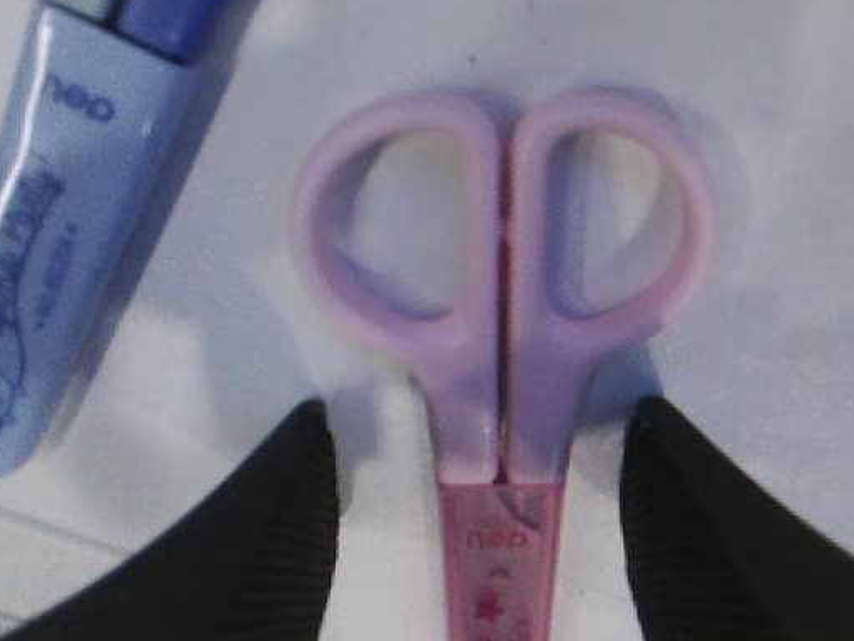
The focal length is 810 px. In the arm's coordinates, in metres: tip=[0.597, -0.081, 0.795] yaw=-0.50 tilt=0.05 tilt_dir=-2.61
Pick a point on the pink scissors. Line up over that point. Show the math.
Pink scissors: at (505, 301)
Spot straight below the gripper: (475, 424)
Offset right in the picture ≈ 0.004 m
Offset up in the picture ≈ 0.022 m
Picture right, in the arm's axes = (cos(yaw), sin(yaw)) = (cos(-0.50), sin(-0.50)) = (0.878, -0.479)
Picture up, in the arm's axes = (-sin(yaw), cos(yaw)) = (0.479, 0.878)
Move = offset right × picture right + offset up × picture up = 0.004 × (0.878, -0.479) + 0.022 × (0.479, 0.878) = (0.014, 0.017) m
Goal = tip + move = (0.597, -0.081) + (0.014, 0.017) = (0.611, -0.064) m
Length of the move = √(0.014² + 0.017²) = 0.022 m
Lined up already (within 0.02 m)? 0.022 ≥ 0.02, so no
